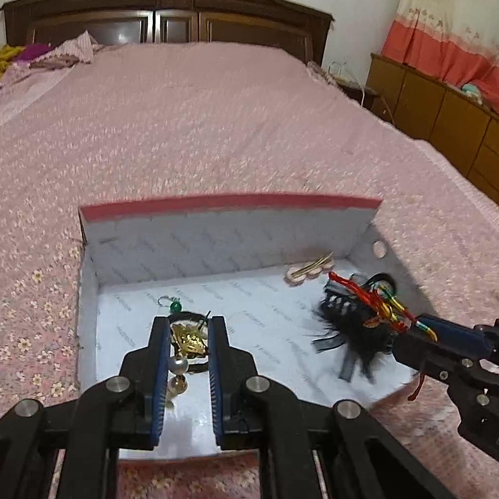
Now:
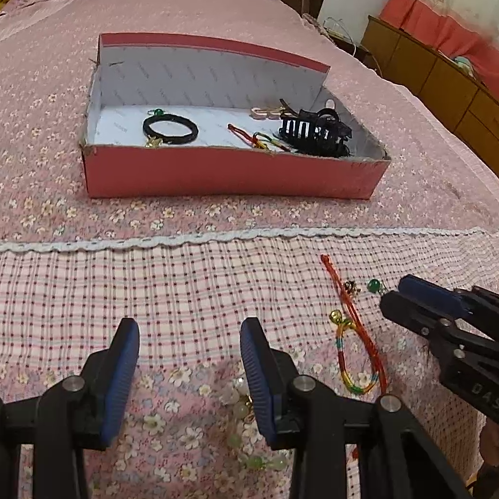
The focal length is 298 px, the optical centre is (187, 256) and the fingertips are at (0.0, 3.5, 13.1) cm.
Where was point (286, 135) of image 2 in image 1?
[328, 309]
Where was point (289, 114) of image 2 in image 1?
[335, 288]
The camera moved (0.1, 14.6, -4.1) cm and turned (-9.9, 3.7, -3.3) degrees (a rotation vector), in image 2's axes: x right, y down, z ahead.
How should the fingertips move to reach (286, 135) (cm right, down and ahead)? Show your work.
Same point in image 1: (328, 309)
Lens distortion: too large to triangulate
Depth by eye ≈ 28.8 cm
Right of the camera ≈ 10.7 cm
Down from the camera ≈ -12.9 cm
Offset = (right, down, depth) - fingertips = (10.7, -12.9, 28.8) - (0.0, 3.5, 13.1) = (10.7, -16.4, 15.7) cm
If I closed now, would that point be between the fingertips? no
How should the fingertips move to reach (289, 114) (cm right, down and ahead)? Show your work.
Same point in image 1: (335, 288)
Lens distortion: too large to triangulate
Depth by eye ≈ 28.4 cm
Right of the camera ≈ 11.2 cm
Down from the camera ≈ -15.4 cm
Offset = (right, down, depth) - fingertips = (11.2, -15.4, 28.4) - (0.0, 3.5, 13.1) = (11.2, -18.9, 15.3) cm
If I closed now, would that point be between the fingertips? no
